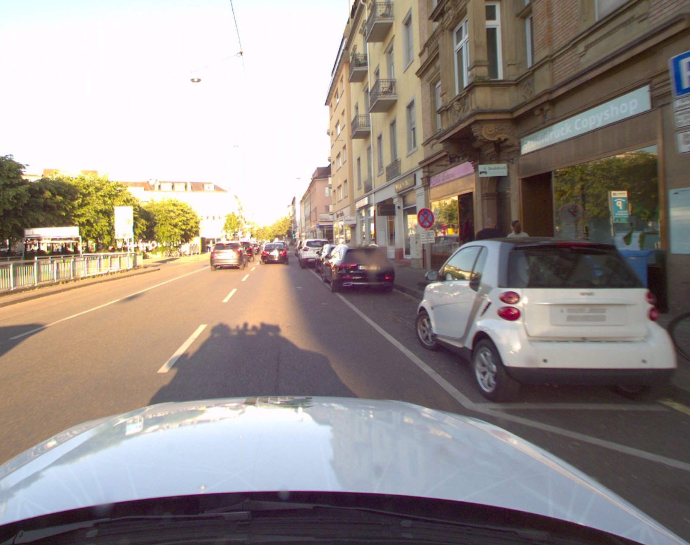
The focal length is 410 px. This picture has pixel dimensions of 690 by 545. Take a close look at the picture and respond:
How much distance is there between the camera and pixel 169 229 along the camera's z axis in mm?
44698

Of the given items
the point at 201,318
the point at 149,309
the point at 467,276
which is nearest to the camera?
the point at 467,276

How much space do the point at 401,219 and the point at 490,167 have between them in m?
10.9

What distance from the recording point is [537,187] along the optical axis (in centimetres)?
1136

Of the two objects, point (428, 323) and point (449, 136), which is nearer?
point (428, 323)

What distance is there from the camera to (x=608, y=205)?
11881 millimetres

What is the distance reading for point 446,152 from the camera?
1322 centimetres

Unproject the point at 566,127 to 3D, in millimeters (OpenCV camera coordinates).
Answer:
(4614, -3082, 9612)

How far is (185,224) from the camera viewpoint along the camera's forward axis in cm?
5037

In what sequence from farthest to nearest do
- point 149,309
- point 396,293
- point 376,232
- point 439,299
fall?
point 376,232 > point 396,293 > point 149,309 > point 439,299

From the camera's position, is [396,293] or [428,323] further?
[396,293]

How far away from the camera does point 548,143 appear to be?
10.3m

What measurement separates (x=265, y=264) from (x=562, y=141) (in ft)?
70.2

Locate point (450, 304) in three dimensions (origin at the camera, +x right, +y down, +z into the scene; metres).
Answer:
(1.19, 0.36, 5.26)

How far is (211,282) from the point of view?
51.9 ft

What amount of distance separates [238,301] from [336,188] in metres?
33.7

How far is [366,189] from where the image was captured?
28936 millimetres

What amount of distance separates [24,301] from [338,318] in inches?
404

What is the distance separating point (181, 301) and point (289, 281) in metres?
5.92

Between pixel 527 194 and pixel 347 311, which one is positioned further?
pixel 527 194

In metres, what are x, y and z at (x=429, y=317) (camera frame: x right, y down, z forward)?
(1.09, 0.59, 5.98)

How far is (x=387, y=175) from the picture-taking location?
23.3m

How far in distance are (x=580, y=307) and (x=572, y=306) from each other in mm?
83
